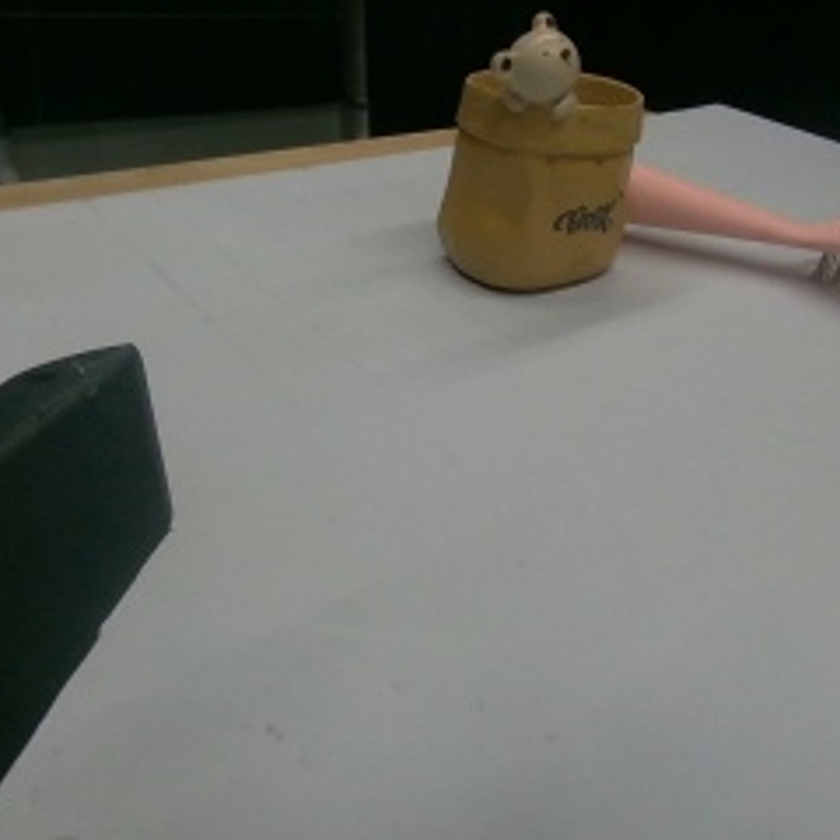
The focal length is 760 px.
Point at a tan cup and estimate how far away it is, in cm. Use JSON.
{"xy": [537, 180], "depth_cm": 30.0}
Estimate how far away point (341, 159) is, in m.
0.484
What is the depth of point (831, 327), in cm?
33.0
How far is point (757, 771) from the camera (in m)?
0.154
